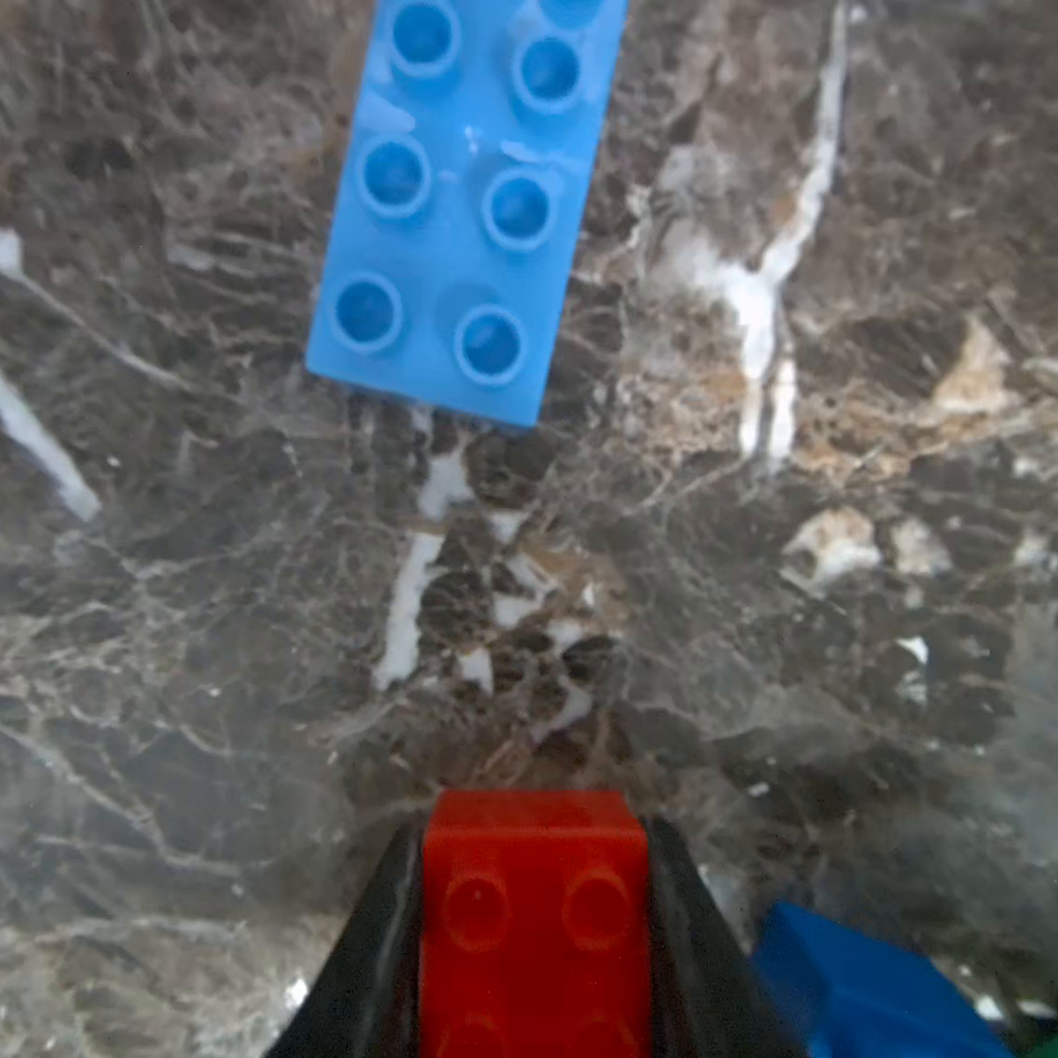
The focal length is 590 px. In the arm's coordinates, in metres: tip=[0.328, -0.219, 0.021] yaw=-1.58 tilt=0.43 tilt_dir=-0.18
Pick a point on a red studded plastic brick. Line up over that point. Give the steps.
Red studded plastic brick: pixel (538, 975)
Where the gripper would land: (521, 849)
Gap right in the picture ≈ 0.001 m
Gap up in the picture ≈ -0.005 m
Picture right, in the arm's axes = (cos(yaw), sin(yaw)) = (cos(-1.58), sin(-1.58)) = (-0.009, -1.000)
Picture up, in the arm's axes = (-sin(yaw), cos(yaw)) = (1.000, -0.009)
Move = gap right × picture right + gap up × picture up = 0.001 × (-0.009, -1.000) + (-0.005) × (1.000, -0.009) = (-0.005, -0.001) m
Target = tip + move = (0.328, -0.219) + (-0.005, -0.001) = (0.323, -0.220) m
Length of the move = √((-0.005)² + (-0.001)²) = 0.005 m
Lined up to begin with (within 0.02 m)? 0.005 < 0.02, so yes
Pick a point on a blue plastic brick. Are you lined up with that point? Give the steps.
Blue plastic brick: pixel (485, 85)
Where the gripper would land: (521, 849)
Gap right in the picture ≈ -0.005 m
Gap up in the picture ≈ 0.102 m
Picture right, in the arm's axes = (cos(yaw), sin(yaw)) = (cos(-1.58), sin(-1.58)) = (-0.009, -1.000)
Picture up, in the arm's axes = (-sin(yaw), cos(yaw)) = (1.000, -0.009)
Move = gap right × picture right + gap up × picture up = -0.005 × (-0.009, -1.000) + 0.102 × (1.000, -0.009) = (0.102, 0.004) m
Target = tip + move = (0.328, -0.219) + (0.102, 0.004) = (0.430, -0.215) m
Length of the move = √(0.102² + 0.004²) = 0.102 m
Lined up (within 0.02 m)? 0.102 ≥ 0.02, so no
